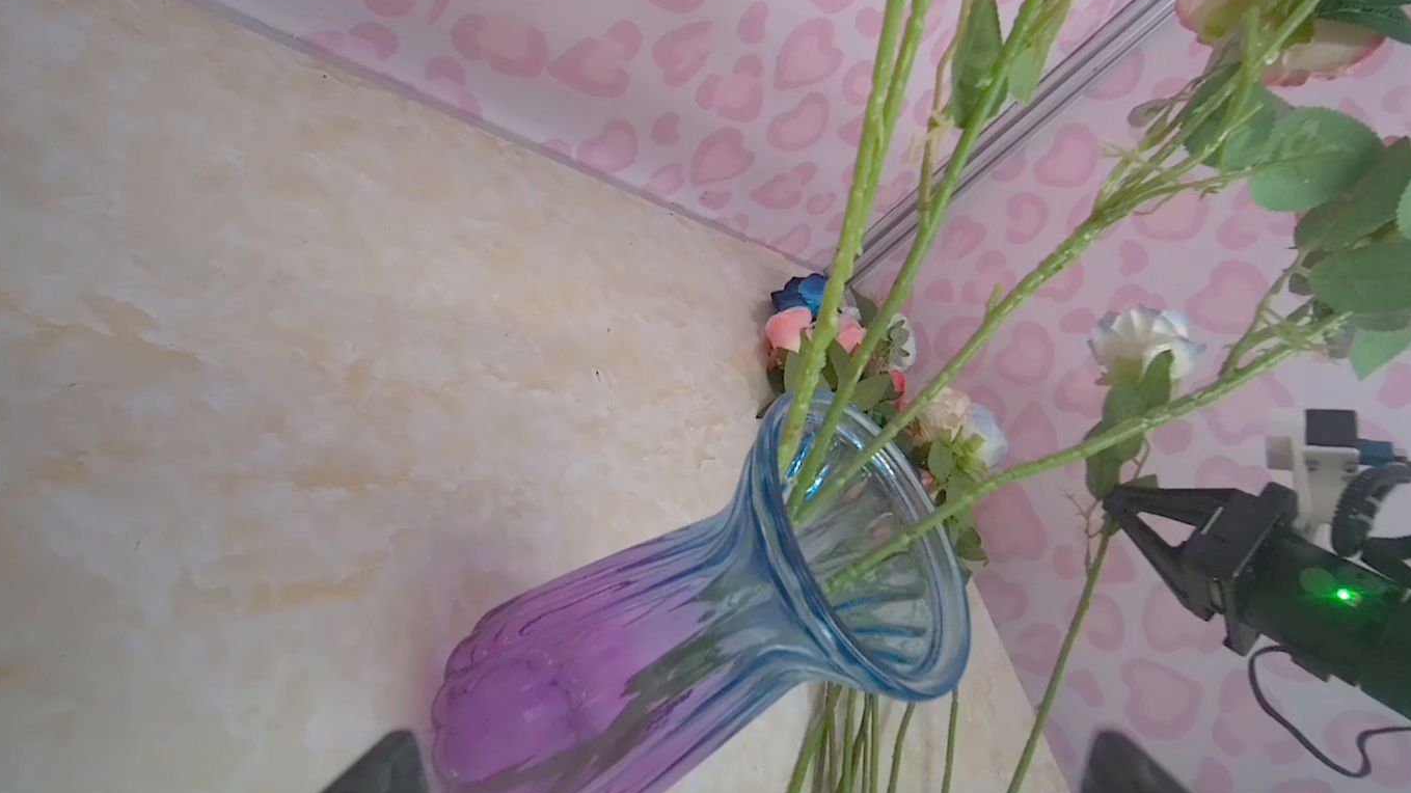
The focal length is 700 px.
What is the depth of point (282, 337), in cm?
35.4
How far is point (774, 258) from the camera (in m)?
0.834
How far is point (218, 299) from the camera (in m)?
0.343
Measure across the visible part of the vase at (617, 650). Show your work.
Real size: about 21.3 cm
Edge pixels: (434, 729), (903, 529)
Apparent size = sqrt((903 - 434)^2 + (729 - 529)^2) = 510 px
